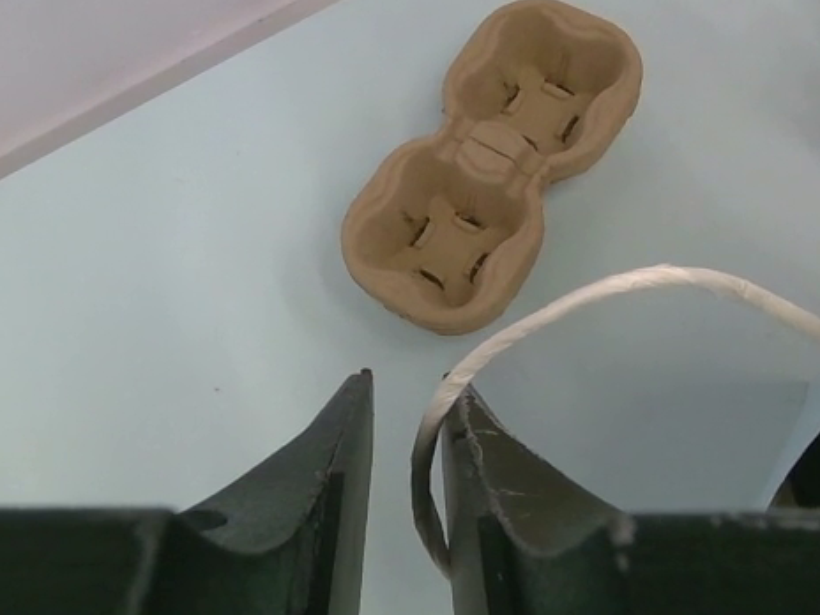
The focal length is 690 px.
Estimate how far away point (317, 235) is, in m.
0.473
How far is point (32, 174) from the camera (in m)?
0.531
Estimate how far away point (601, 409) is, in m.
0.407
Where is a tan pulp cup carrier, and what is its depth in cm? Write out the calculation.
Location: (444, 230)
Edge pixels: (394, 310), (585, 13)
Apparent span = √((585 − 394)² + (310 − 13)²) = 353 px
Actual span ≈ 21.2 cm
Distance from the camera = focal length × actual span ÷ apparent span = 690 × 21.2 ÷ 353 = 41.4 cm
